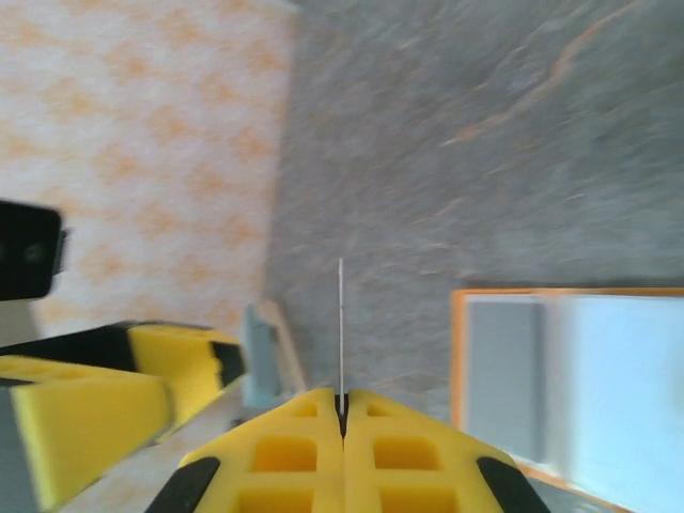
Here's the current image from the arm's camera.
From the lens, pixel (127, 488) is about 24.5 inches away.
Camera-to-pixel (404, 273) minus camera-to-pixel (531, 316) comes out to 4.5 inches.
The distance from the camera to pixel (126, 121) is 23.0 inches.
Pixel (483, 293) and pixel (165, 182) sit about 20.3 inches from each other.
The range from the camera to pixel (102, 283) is 23.1 inches.
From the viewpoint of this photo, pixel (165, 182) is 24.2 inches away.
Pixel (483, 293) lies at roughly 10.5 inches from the camera.
